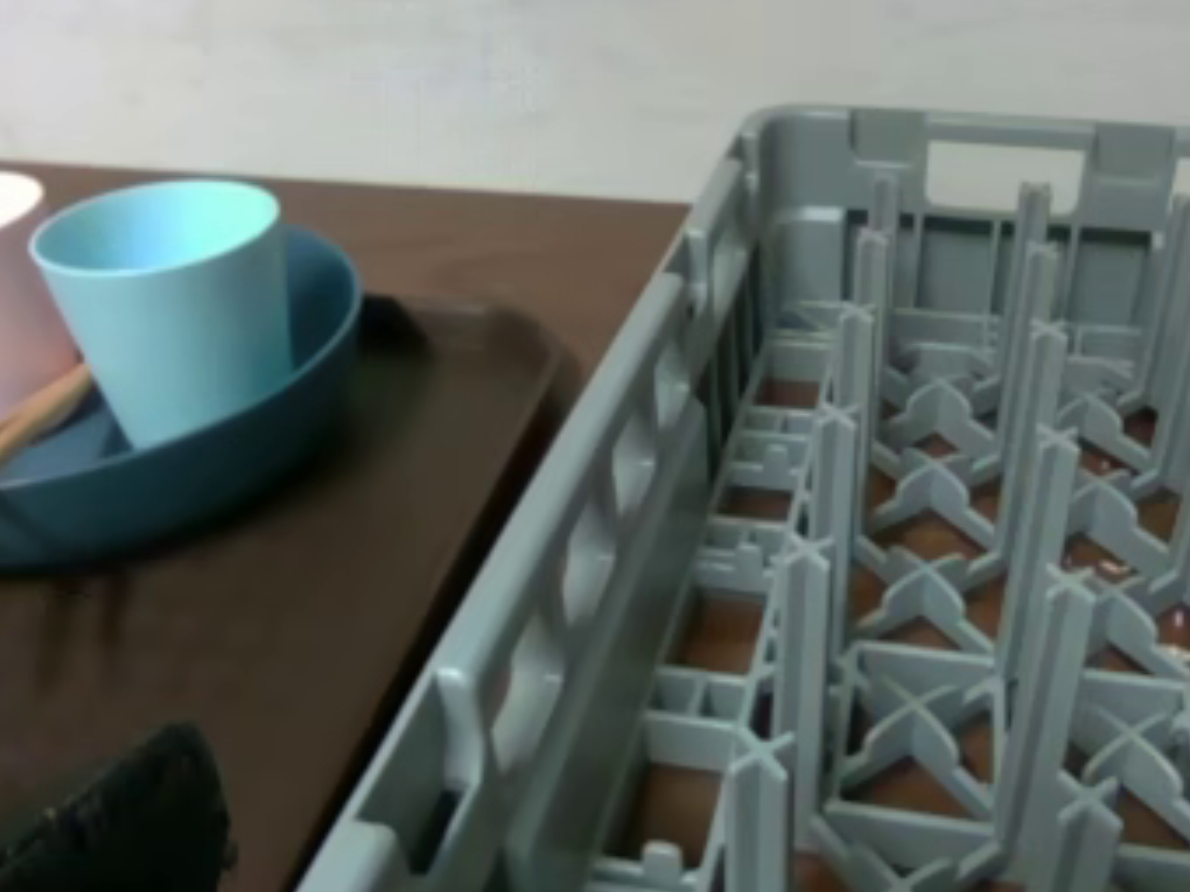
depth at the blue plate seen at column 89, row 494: 34 cm
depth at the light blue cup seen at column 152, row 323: 35 cm
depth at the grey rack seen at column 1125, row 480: 39 cm
